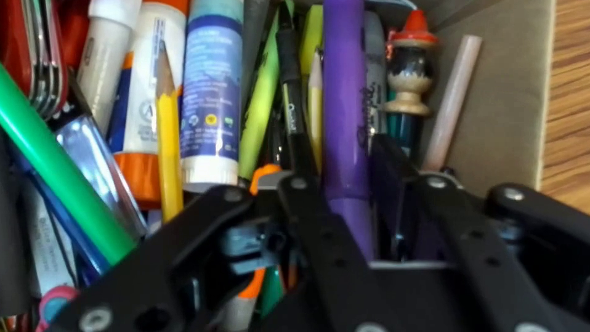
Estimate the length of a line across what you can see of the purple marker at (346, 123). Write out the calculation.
Physical size ≈ 1.7 cm
Edge pixels: (323, 125), (367, 123)
Apparent size = √((367 − 323)² + (125 − 123)²) = 44 px
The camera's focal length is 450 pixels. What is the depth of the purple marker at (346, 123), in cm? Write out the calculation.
Distance = focal length × physical size / apparent size = 450 × 1.7 / 44 = 17.4 cm
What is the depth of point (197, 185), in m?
0.163
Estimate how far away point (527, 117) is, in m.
0.146
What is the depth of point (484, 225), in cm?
10.0
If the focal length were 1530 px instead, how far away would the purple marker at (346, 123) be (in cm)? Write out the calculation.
Distance = focal length × physical size / apparent size = 1530 × 1.7 / 44 = 59.1 cm
